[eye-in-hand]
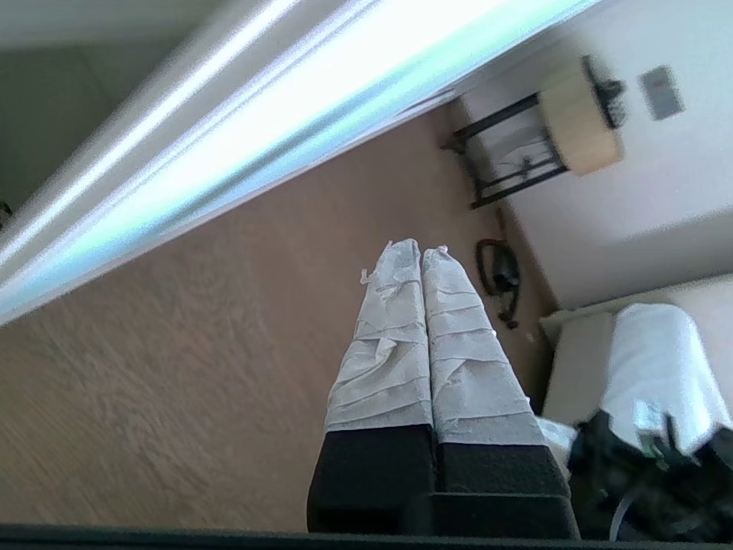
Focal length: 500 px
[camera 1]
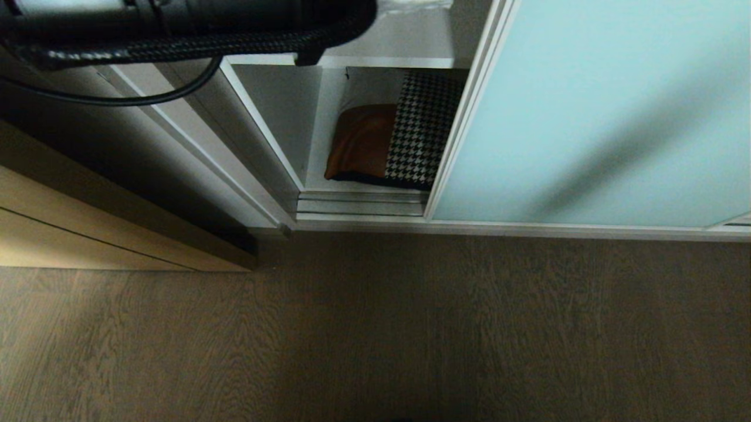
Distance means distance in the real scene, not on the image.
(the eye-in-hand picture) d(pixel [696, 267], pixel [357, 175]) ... 1.52 meters.
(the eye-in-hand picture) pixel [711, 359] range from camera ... 1.90 meters.
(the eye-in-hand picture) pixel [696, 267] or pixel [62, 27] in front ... Pixel [62, 27].
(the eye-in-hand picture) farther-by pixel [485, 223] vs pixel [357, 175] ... 0.67 meters.
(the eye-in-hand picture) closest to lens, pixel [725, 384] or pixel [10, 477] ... Pixel [10, 477].
